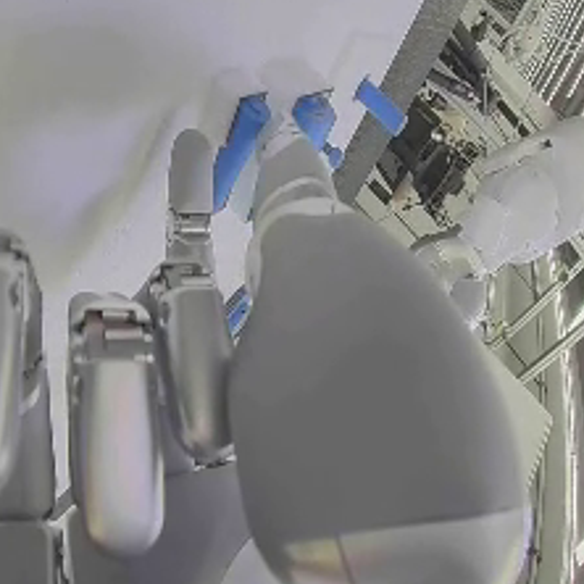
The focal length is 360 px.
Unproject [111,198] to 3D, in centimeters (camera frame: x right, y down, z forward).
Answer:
(-6.2, -2.5, 11.0)

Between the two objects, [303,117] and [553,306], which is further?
[553,306]

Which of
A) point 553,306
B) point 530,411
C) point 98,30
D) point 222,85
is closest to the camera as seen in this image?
point 98,30

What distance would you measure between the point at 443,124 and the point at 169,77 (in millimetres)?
1863

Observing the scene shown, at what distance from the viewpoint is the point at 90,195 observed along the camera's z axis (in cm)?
10.0

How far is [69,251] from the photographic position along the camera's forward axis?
0.11 metres

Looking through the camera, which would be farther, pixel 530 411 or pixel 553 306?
pixel 553 306

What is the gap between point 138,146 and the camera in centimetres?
10.6

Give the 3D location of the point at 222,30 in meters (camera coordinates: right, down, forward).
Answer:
(-0.022, -0.070, 0.104)

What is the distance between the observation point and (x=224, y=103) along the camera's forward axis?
0.412ft

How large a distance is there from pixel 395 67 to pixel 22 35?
1.202ft

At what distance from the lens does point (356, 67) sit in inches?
9.21

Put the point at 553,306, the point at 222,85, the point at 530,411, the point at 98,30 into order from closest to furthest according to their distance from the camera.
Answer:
the point at 98,30
the point at 222,85
the point at 530,411
the point at 553,306

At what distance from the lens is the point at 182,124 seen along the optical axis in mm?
119

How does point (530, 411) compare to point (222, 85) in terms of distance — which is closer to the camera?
point (222, 85)

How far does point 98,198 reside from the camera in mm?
104

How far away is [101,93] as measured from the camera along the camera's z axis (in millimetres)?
80

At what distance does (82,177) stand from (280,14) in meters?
0.09

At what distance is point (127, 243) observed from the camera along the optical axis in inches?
5.30

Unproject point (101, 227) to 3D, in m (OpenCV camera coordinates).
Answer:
(-0.068, -0.018, 0.114)

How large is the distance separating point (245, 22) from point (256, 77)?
0.095 ft

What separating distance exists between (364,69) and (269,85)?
6.03 inches

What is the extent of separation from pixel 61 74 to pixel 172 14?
35mm
